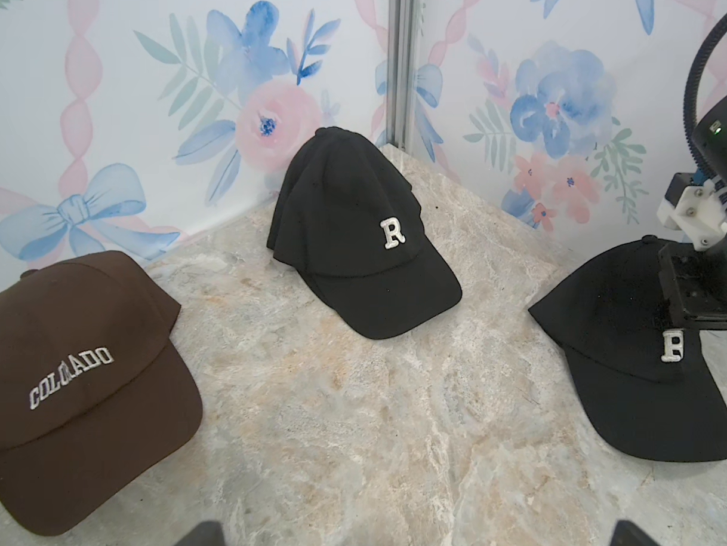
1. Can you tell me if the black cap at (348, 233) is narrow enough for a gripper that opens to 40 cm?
Yes.
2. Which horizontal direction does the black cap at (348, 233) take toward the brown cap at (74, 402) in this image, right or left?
Left.
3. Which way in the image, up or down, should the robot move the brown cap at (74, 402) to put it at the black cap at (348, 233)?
Up.
